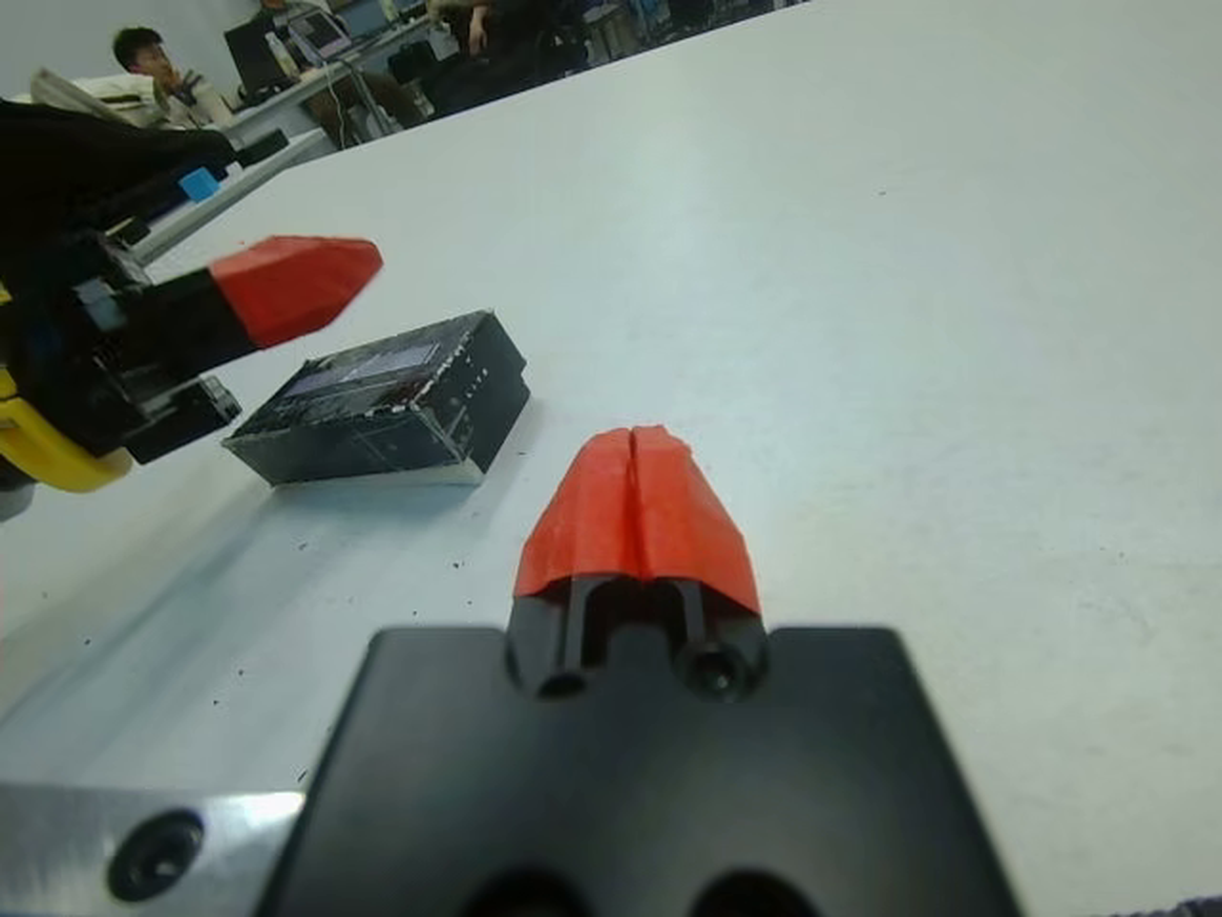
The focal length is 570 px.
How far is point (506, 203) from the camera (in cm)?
39.3
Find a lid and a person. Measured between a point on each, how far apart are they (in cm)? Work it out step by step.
Lid: at (392, 400), depth ≈ 18.6 cm
Person: at (144, 58), depth ≈ 174.2 cm
Difference across the image ≈ 200.4 cm
Depth difference = 174.2 - 18.6 = 155.6 cm
Total distance = √(difference across the image² + depth difference²) = √(200.4² + 155.6²) = 253.7 cm
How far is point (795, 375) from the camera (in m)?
0.19
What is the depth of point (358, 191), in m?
0.55
